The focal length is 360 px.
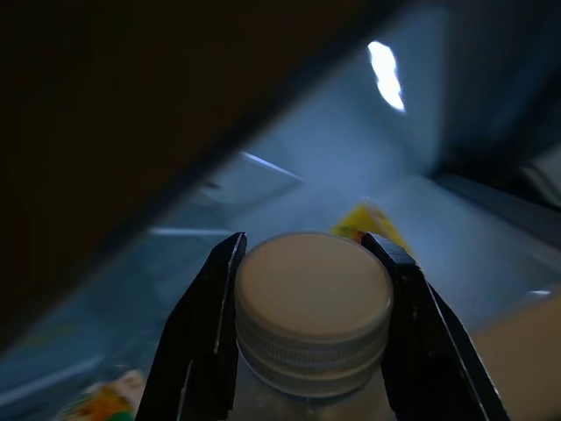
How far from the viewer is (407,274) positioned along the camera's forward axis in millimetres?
76

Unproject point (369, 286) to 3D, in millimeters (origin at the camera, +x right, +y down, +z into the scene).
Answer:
(18, 16, 74)

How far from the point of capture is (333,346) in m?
0.07

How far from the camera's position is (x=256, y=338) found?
0.230ft

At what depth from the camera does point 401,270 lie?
7.7 centimetres

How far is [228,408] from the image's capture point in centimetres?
7.5

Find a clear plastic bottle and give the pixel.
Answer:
(314, 303)

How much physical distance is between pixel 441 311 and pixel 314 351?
27mm

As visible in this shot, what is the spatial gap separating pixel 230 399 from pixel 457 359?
46mm

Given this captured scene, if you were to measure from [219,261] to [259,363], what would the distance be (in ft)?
0.08

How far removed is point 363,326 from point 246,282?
0.03 m

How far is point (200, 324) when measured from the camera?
6.6 cm

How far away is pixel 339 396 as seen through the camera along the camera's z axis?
0.08 meters

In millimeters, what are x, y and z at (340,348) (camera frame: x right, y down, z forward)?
(11, 26, 66)

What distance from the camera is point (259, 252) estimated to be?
83 millimetres
